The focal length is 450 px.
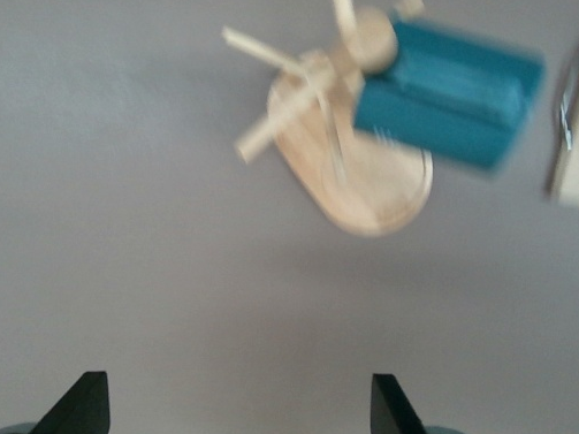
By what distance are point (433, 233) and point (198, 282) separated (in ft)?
0.948

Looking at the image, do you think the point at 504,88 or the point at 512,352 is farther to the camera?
the point at 512,352

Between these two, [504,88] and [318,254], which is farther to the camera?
[318,254]

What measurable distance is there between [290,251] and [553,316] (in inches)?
13.62

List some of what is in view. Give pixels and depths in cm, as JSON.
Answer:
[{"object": "cup", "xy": [447, 92], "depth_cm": 24.8}]

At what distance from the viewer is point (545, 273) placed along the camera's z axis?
0.563 meters

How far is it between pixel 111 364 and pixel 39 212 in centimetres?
20.6

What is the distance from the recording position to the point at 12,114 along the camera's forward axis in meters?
0.485

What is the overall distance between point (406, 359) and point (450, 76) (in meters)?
0.420

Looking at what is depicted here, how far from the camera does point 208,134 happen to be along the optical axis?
1.657ft

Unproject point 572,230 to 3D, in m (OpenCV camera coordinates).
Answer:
(0.344, 0.017, 0.556)

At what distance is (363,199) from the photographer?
0.523m

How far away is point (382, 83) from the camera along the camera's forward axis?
0.254 metres

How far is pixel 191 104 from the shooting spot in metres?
0.498

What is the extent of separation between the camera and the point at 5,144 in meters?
0.489

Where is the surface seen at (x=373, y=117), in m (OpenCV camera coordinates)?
(0.051, -0.060, 0.275)

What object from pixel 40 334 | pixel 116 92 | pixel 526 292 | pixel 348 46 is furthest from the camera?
pixel 526 292

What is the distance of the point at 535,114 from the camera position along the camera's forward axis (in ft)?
1.730
